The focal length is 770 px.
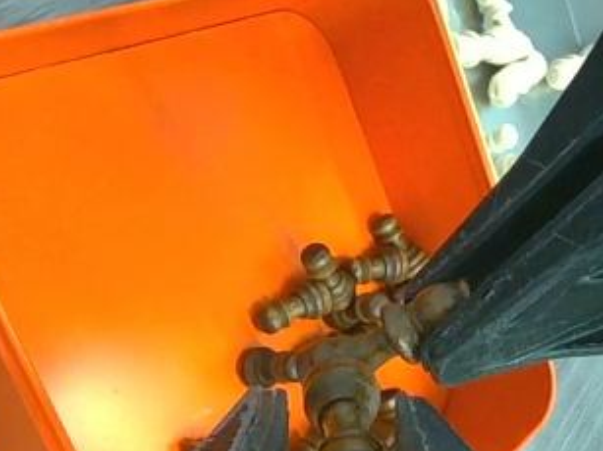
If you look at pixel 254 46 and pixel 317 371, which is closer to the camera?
pixel 317 371

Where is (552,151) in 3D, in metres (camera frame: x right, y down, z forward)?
(0.049, -0.014, 0.151)

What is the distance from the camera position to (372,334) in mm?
166

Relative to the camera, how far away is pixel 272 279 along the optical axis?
0.288m

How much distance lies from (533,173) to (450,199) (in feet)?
0.501

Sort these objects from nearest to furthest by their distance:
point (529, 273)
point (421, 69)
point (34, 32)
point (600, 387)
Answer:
point (529, 273) < point (34, 32) < point (421, 69) < point (600, 387)

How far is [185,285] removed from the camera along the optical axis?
0.266 meters

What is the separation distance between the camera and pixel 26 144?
0.241m

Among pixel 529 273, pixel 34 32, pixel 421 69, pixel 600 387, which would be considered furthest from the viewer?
pixel 600 387

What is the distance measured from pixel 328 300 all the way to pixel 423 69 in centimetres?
9.3

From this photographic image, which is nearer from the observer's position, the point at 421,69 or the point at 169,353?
the point at 169,353

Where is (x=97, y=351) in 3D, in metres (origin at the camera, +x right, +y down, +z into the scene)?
(-0.064, 0.040, 0.243)

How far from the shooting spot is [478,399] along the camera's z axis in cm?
31.8

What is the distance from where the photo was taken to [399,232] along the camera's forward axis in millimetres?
319

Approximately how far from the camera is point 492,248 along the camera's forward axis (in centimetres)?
16.0

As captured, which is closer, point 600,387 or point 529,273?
point 529,273

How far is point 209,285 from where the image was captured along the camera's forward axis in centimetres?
27.1

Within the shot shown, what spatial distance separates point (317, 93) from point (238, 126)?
0.140 feet

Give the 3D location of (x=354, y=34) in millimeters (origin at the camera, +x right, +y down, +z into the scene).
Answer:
(21, -74, 310)

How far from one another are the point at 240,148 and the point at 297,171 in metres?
0.026

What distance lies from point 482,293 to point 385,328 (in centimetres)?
2.2

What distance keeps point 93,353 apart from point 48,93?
81 millimetres

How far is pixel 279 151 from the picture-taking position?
0.299 metres
